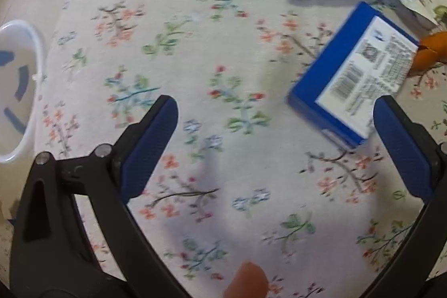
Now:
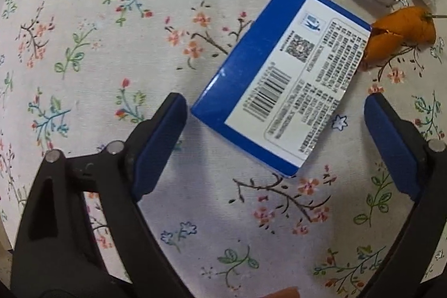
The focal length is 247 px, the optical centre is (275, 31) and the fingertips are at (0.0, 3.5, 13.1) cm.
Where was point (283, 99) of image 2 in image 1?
[357, 88]
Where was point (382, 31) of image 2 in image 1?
[424, 47]
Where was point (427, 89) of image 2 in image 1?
out of view
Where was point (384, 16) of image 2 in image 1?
[425, 37]
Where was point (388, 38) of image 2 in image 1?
[428, 53]
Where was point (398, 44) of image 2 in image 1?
[434, 60]
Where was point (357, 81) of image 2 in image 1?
[402, 84]
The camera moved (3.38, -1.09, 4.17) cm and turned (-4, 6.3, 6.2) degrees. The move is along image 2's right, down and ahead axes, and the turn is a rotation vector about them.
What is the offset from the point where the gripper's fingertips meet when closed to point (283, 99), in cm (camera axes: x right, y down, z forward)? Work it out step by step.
Same point in image 1: (357, 88)
Lens distortion: too large to triangulate
Depth ≈ 10.7 cm
Right of the camera ≈ 0.4 cm
Down from the camera ≈ 3.1 cm
Offset = (right, down, depth) - fingertips = (0.4, 3.1, 10.7) - (0.0, 3.5, 13.1) = (0.4, -0.4, -2.4) cm
Is that point where the fingertips would close? maybe
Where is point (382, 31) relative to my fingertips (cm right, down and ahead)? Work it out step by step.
Same point in image 1: (424, 47)
Lens distortion: too large to triangulate
Depth ≈ 14.0 cm
Right of the camera ≈ 6.5 cm
Down from the camera ≈ 0.0 cm
Offset = (right, down, depth) - fingertips = (6.5, 0.0, 14.0) - (0.0, 3.5, 13.1) = (6.5, -3.5, 0.9) cm
Is that point where the fingertips would close? no
